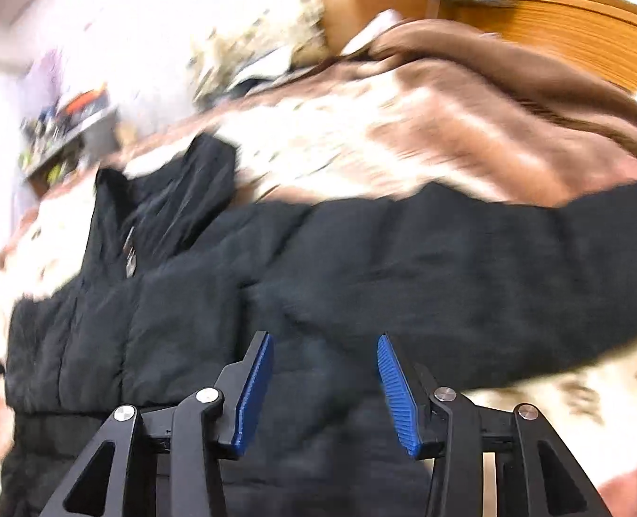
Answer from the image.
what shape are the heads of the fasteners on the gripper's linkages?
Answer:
They're round.
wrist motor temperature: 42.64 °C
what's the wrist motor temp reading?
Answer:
The wrist motor temperature reads 42.64 °C.
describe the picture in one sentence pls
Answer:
A two-jaw gripper with blue pads is held over a black padded jacket spread on a brown and cream patterned blanket, with a cluttered shelf blurred in the background.
Checking: how far is point column 190, row 96 from my camera right now? A rough figure will do.
Answer:
The camera is 57 inches from point column 190, row 96.
camera to the jacket near column 326, row 280 distance pls
A rough figure will do.
Answer:
9 inches from the camera.
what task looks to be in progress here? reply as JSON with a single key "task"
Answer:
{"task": "folding or arranging clothing on a bed"}
Judge whether the blanket near column 444, row 107 lies more than 11 inches away from the camera. (yes/no)
Answer:
yes
